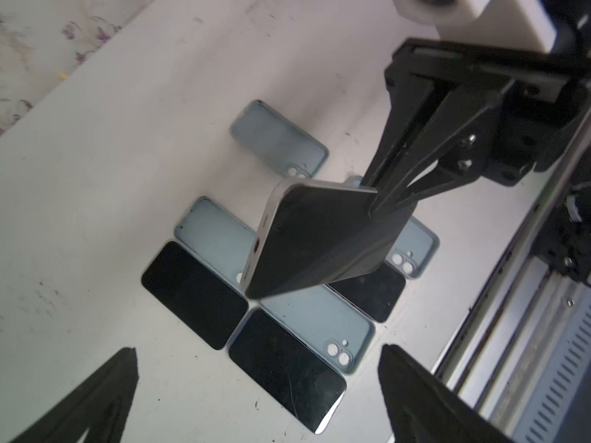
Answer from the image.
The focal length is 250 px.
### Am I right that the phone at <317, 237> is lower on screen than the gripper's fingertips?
No.

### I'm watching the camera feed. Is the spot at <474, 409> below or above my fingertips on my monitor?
In the picture, the spot at <474, 409> is below the fingertips.

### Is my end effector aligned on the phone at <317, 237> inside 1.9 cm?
no

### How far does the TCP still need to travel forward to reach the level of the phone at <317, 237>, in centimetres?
Around 6.6 cm to go.

